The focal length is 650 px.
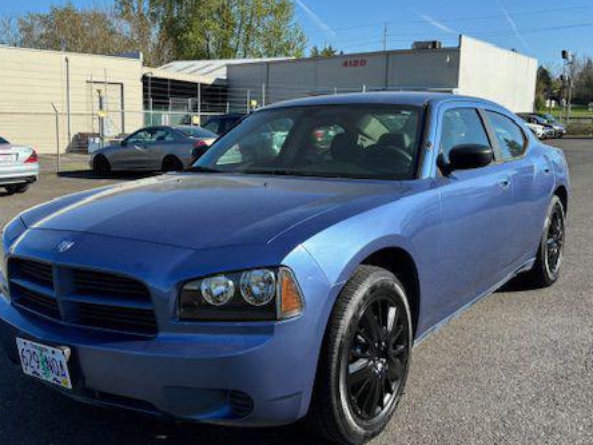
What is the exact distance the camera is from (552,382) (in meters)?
3.70

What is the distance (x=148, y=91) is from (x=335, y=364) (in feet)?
104

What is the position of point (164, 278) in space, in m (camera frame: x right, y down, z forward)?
(-0.50, 0.21, 2.45)

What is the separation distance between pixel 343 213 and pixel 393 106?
4.58 ft

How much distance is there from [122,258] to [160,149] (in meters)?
13.6

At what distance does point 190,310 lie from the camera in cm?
245

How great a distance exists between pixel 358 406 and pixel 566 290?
135 inches

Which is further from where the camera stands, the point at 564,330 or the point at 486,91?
the point at 486,91

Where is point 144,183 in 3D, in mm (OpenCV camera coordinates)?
(-907, -232, 3865)

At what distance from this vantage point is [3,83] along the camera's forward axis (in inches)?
952

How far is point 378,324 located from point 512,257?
80.0 inches

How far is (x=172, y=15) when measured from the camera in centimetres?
5611

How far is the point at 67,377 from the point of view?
2.56 metres

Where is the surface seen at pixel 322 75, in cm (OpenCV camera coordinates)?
(152, -869, 3869)

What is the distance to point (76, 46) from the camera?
4846cm

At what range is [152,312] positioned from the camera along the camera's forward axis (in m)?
2.49

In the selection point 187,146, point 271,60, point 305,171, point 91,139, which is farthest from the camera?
point 271,60

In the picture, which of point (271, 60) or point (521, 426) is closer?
point (521, 426)

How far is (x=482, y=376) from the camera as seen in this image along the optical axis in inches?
149

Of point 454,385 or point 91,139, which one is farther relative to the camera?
point 91,139

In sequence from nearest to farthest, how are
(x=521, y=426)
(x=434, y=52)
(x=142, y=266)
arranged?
(x=142, y=266), (x=521, y=426), (x=434, y=52)

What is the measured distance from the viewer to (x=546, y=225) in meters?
5.34

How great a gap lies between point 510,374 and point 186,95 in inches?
1372
